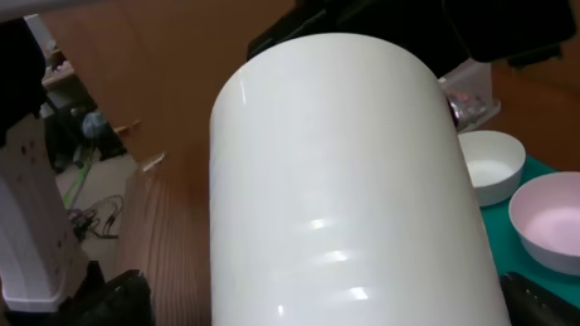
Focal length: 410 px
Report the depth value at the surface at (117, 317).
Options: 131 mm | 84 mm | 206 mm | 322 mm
84 mm
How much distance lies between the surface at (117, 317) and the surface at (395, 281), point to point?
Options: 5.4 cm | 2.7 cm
5.4 cm
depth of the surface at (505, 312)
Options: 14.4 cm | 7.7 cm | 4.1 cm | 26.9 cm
7.7 cm
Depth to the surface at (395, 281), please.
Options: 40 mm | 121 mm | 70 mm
70 mm
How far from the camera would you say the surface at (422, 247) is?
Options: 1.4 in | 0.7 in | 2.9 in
2.9 in
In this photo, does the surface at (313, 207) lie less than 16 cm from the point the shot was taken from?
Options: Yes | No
Yes
